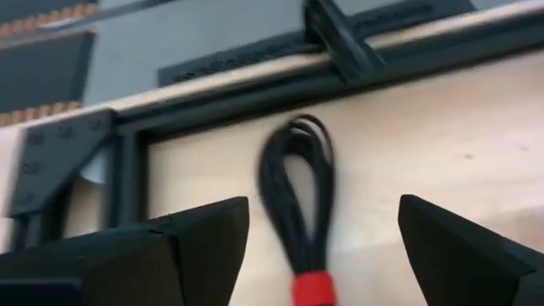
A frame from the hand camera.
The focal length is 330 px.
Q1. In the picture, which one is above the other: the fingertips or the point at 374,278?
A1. In the picture, the fingertips are above the point at 374,278.

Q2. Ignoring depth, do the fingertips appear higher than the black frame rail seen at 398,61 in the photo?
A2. No.

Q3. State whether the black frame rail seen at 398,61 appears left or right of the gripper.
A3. I'd say right.

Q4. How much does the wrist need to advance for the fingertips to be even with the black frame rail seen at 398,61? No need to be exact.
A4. It's 12 centimeters.

